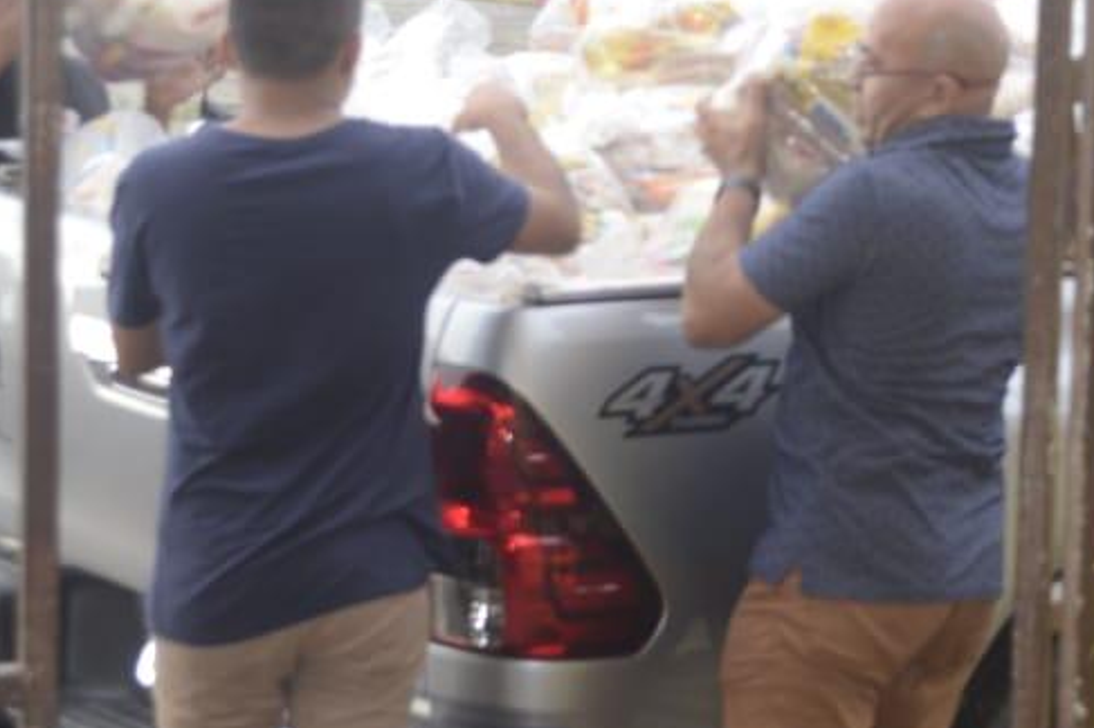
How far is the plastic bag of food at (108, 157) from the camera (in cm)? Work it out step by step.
Edges: (138, 110), (66, 213)
Actual size ≈ 22.6 cm
Apparent size = √((138 − 66)² + (213 − 110)²) = 126 px
Focal length ≈ 2850 px
Distance = focal length × actual size / apparent size = 2850 × 22.6 / 126 = 511.2 cm
